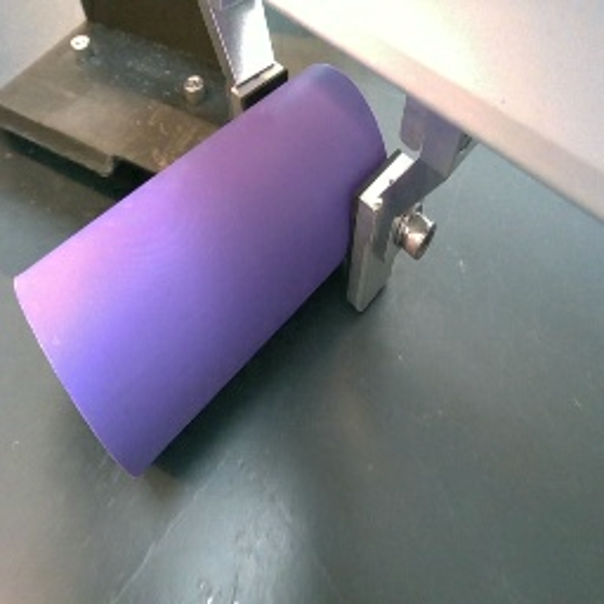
Camera distance of the purple cylinder? Looks like 8.8 centimetres.
Figure out the length of the purple cylinder. 10.5 centimetres end to end.
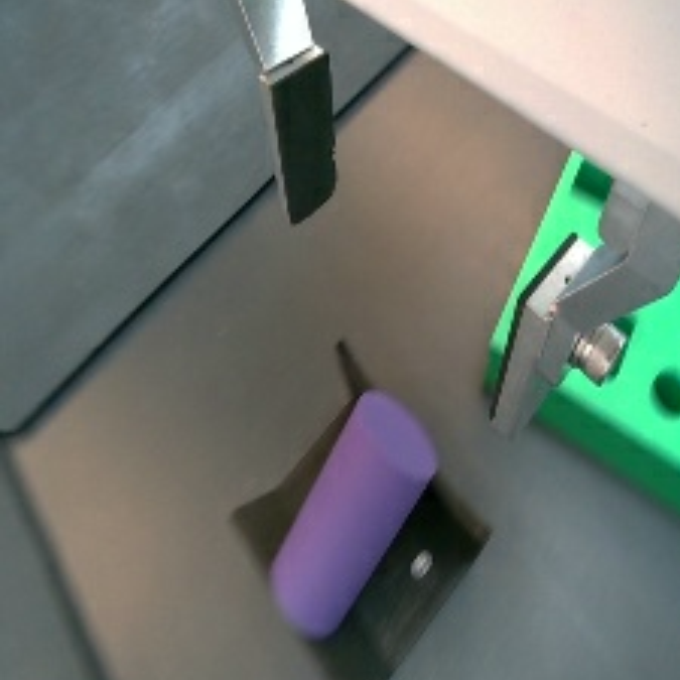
Camera distance of the purple cylinder? Looks like 23.0 centimetres.
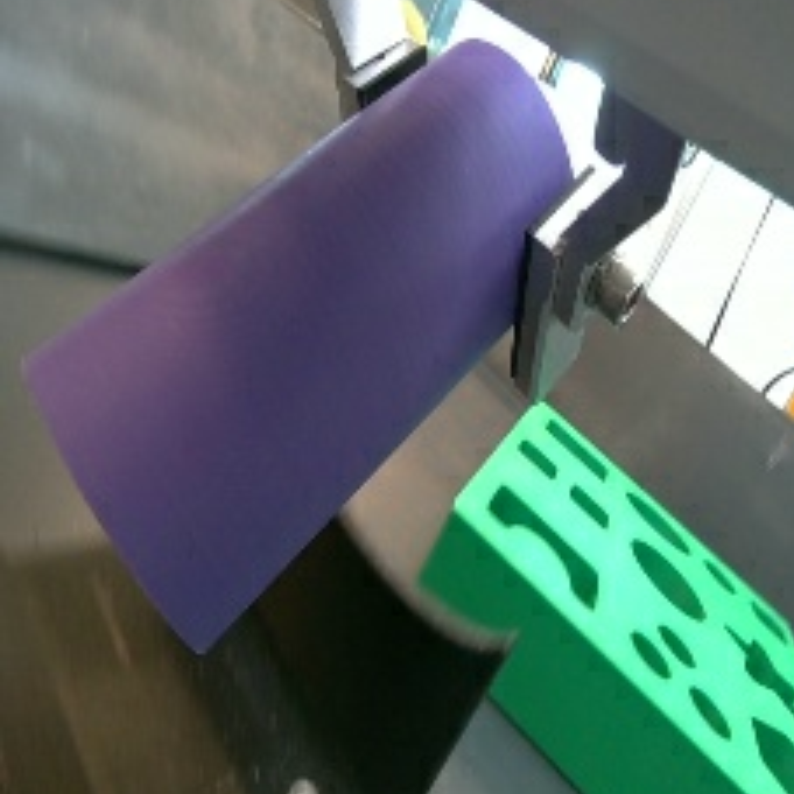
Camera distance of the purple cylinder? Looks like 9.0 centimetres.
